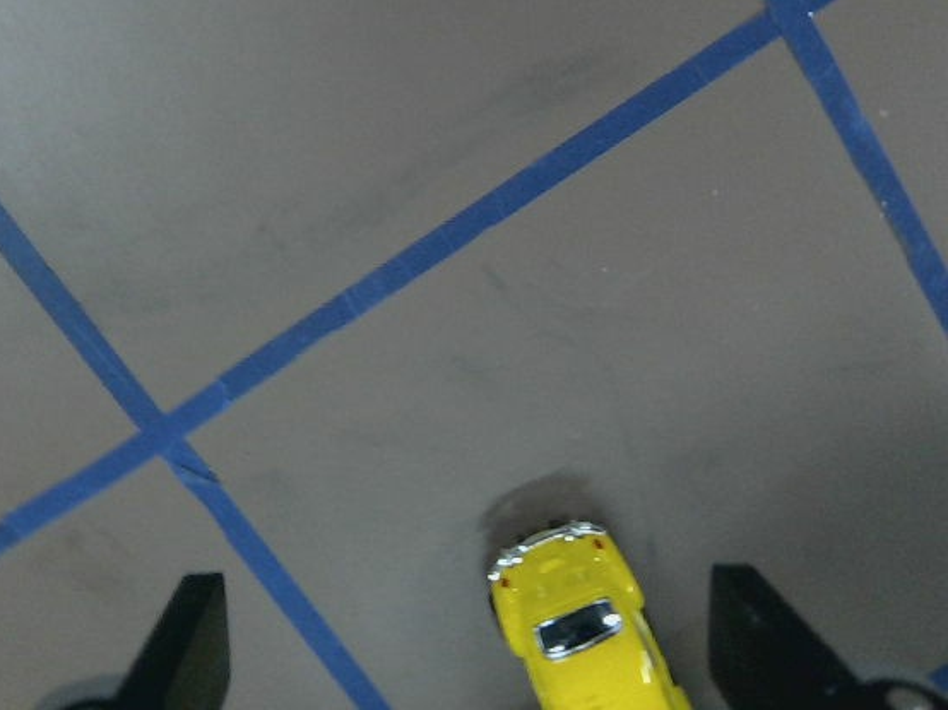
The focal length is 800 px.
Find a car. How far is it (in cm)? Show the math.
Pixel: (565, 594)
Endpoints: (522, 660), (642, 608)
Span in pixels = √((642 - 522)² + (660 - 608)²) = 131 px
Real span ≈ 4.2 cm
Depth = focal length · real span / span in pixels = 800 · 4.2 / 131 = 25.6 cm
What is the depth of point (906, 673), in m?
0.288
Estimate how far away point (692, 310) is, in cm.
26.1
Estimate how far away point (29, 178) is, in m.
0.250
